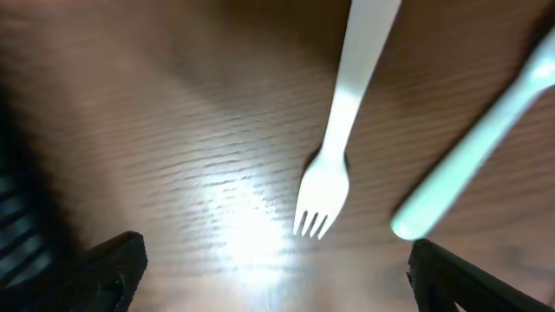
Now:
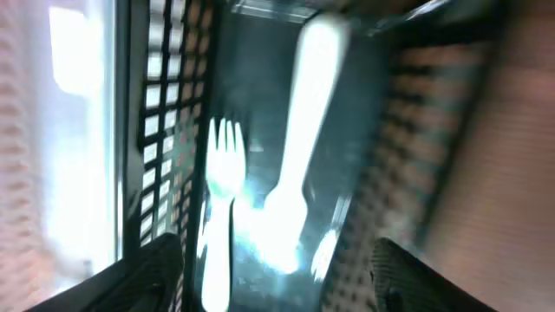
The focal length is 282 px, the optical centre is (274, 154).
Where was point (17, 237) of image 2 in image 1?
out of view
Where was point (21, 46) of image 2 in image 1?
out of view
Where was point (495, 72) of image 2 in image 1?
out of view
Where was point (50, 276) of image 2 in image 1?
out of view
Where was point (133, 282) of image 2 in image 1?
on the gripper
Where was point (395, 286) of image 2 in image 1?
on the gripper
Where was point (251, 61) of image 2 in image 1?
out of view
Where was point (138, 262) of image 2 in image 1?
on the gripper
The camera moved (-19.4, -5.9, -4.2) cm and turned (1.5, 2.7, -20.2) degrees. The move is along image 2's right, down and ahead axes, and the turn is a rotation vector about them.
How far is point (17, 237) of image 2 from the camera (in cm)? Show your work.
Match in image 1: out of view, so can't triangulate
Estimated depth ≈ 24.0 cm
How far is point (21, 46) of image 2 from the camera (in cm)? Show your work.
Match in image 1: out of view, so can't triangulate
Estimated depth ≈ 18.8 cm
